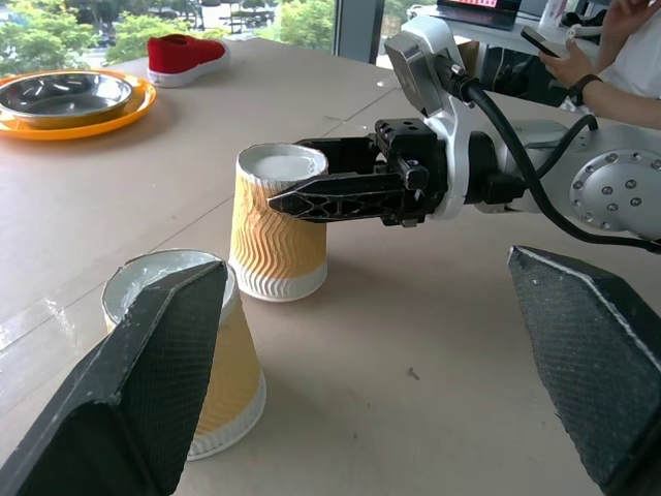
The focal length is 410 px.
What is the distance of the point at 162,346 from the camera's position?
68 mm

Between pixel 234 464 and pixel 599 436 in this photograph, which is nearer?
pixel 599 436

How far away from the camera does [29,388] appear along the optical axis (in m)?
0.221

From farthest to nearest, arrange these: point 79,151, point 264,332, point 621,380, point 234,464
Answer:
point 79,151 → point 264,332 → point 234,464 → point 621,380

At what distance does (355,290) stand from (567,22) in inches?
42.88

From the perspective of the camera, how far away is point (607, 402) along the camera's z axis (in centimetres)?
6.6

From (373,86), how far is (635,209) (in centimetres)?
51.5

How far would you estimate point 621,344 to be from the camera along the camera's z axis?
6.4cm

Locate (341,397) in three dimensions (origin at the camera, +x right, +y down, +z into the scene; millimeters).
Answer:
(6, 84, 231)

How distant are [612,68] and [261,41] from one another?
784mm

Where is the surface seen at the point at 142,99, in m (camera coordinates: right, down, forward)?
(-0.240, -0.191, 0.507)

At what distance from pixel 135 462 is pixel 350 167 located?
25.6cm

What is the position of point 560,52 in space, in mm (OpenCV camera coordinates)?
(500, -436, 874)

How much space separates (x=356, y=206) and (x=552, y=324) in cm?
16.9

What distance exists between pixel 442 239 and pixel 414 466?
0.198 m

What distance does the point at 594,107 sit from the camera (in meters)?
0.837

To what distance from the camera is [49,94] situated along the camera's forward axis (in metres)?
0.490

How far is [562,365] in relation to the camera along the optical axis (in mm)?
79

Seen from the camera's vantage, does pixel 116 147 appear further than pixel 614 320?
Yes

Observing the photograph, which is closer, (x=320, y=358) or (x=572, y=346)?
(x=572, y=346)

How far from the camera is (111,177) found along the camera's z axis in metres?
0.391

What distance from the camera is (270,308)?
274 millimetres

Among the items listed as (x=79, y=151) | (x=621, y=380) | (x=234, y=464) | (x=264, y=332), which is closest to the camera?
(x=621, y=380)
